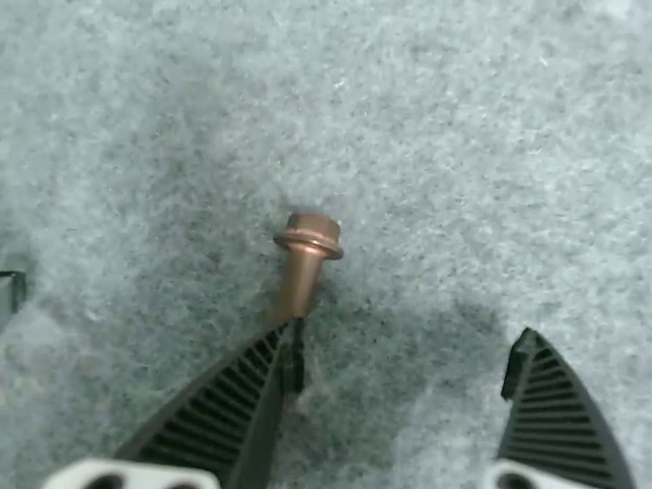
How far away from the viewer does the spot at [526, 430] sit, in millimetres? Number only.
86
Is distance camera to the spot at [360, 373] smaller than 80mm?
No.
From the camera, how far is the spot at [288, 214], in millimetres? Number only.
143
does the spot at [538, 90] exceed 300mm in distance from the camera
No.
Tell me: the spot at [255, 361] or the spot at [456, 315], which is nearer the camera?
spot at [255, 361]
